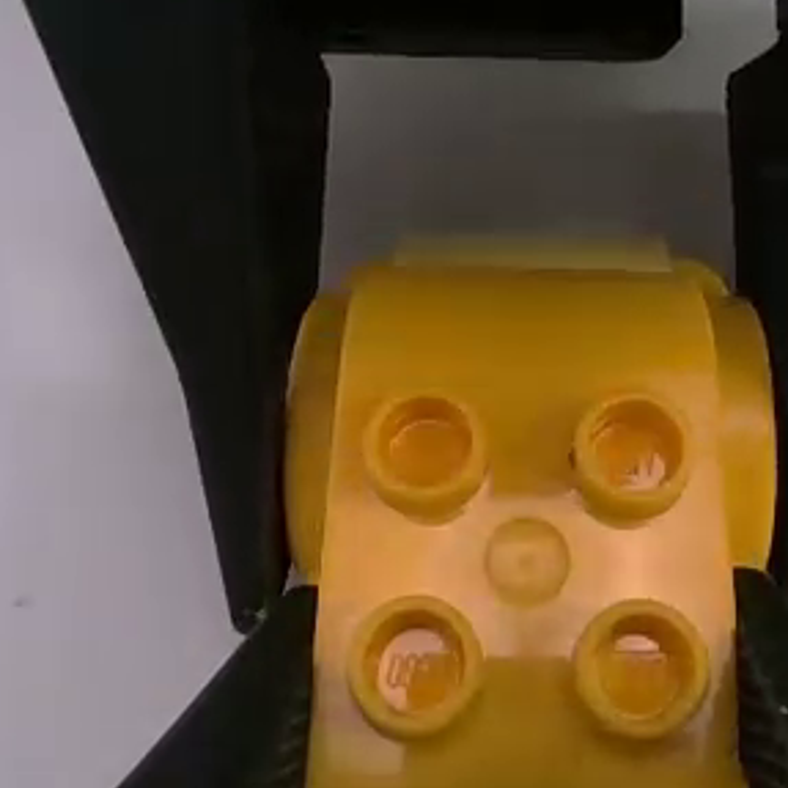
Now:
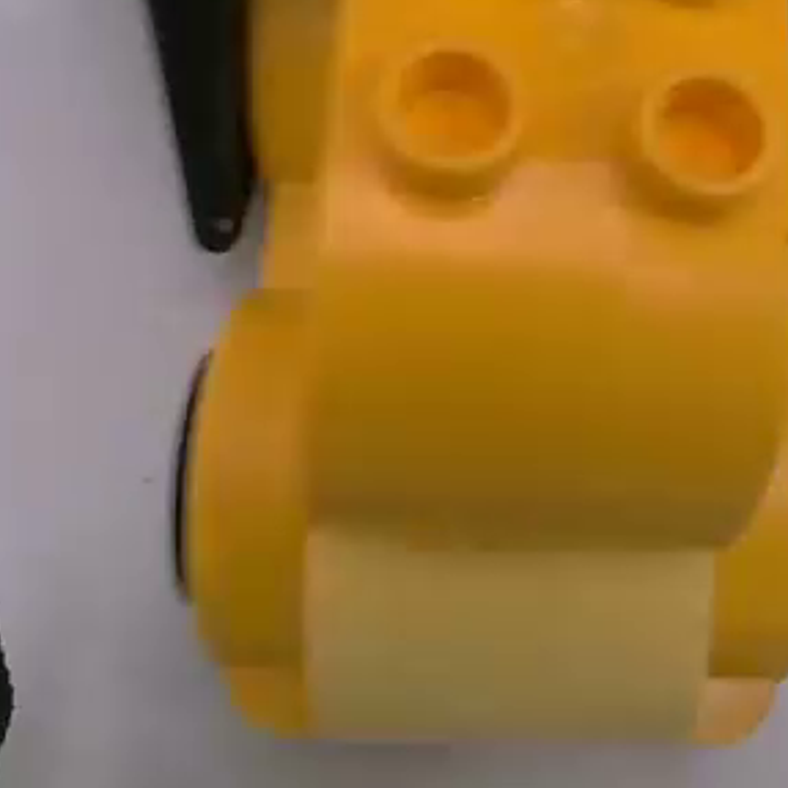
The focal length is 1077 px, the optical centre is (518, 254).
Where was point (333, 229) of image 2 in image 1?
moved
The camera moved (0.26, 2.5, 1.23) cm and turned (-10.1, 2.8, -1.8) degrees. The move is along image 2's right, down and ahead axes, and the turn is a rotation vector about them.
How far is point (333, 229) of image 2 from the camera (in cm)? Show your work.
Match in image 1: it moved, so can't triangulate
Depth ≈ 6.9 cm
